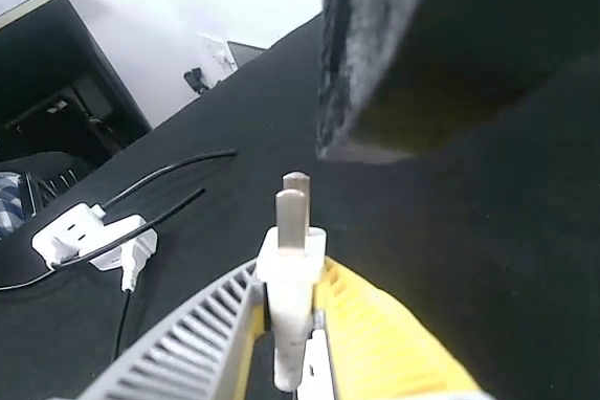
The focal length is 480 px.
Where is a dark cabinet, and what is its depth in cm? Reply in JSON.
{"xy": [41, 73], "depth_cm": 126.8}
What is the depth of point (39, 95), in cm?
129.6
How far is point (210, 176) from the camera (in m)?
0.408
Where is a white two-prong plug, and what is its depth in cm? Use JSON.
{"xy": [291, 257], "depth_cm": 11.3}
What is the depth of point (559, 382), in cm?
21.9
